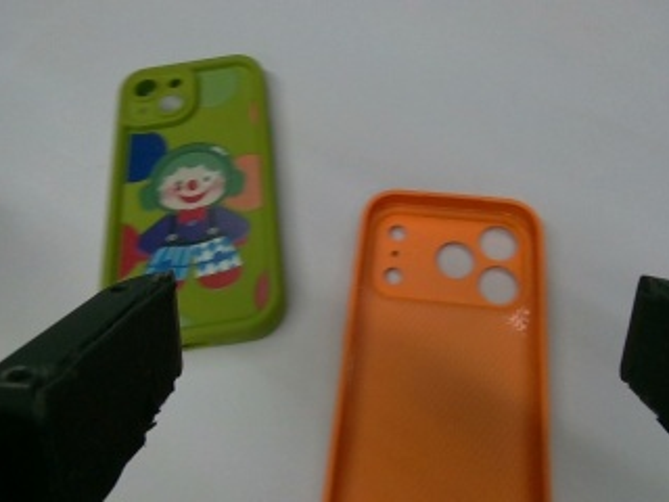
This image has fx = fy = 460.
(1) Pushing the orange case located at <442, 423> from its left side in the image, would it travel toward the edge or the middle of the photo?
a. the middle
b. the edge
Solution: b
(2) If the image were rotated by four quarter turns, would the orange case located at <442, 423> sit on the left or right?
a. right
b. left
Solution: a
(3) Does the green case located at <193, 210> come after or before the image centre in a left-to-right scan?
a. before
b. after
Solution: a
